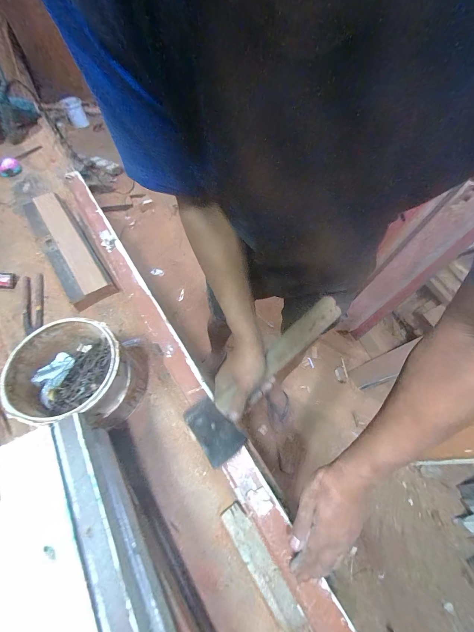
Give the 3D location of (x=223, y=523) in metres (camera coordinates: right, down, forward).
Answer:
(-0.026, 0.402, 0.488)

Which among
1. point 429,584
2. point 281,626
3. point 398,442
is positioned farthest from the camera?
point 429,584

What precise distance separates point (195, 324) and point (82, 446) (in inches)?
41.80

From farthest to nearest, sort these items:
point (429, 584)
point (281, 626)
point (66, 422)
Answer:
1. point (429, 584)
2. point (281, 626)
3. point (66, 422)

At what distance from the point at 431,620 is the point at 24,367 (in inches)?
57.13

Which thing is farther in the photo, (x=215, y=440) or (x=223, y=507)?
(x=223, y=507)

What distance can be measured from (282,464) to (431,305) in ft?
3.01

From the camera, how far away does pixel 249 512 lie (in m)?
0.40

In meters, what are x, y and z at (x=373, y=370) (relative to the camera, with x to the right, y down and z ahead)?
(0.668, 0.265, 1.235)

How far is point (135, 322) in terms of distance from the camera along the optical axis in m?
0.68

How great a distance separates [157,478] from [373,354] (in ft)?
3.79

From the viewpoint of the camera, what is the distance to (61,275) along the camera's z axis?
0.68 metres

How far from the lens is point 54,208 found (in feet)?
2.57

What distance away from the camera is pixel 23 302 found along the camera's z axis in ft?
2.21

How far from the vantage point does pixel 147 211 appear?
6.004 ft

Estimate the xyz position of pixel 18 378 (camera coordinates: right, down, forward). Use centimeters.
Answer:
(-38.4, 10.9, 44.2)

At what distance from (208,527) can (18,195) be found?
1.16 m

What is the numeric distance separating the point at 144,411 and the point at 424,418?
0.52m

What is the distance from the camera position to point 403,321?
4.135 feet

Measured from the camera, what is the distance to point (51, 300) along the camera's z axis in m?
0.68

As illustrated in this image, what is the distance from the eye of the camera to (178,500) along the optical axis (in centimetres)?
50.3

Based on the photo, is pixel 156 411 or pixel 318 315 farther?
pixel 156 411
